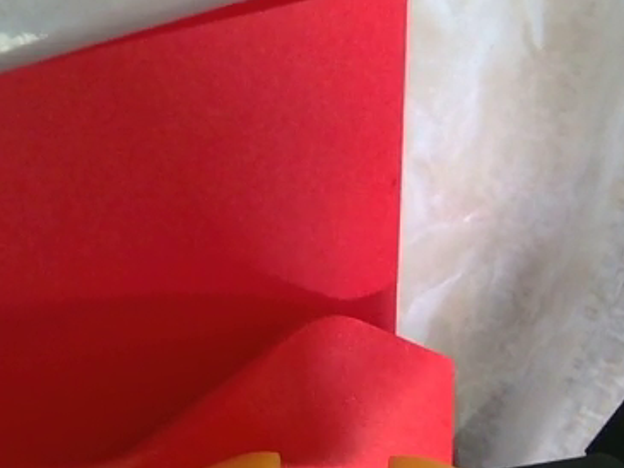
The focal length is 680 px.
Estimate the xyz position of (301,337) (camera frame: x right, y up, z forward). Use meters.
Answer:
(-0.001, -0.014, 0.089)

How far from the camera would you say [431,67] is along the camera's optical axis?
10.9 centimetres

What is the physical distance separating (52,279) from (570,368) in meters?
0.222

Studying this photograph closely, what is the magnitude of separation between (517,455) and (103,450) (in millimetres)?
179

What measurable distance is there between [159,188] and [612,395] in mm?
323

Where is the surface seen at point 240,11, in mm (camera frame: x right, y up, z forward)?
(-8, 24, 72)

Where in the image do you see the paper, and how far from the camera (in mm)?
(139, 219), 68 mm

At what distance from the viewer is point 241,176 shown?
76 millimetres

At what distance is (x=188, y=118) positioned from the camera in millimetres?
69

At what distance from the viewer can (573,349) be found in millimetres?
237

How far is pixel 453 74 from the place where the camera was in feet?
0.378

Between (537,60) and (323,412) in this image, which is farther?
(537,60)

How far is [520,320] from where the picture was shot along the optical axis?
0.182 meters

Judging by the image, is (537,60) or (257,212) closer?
(257,212)

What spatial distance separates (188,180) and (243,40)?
16mm

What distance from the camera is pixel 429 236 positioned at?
0.412 feet

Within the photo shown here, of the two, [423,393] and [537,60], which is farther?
[537,60]

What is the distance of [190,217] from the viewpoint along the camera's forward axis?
7.3 centimetres
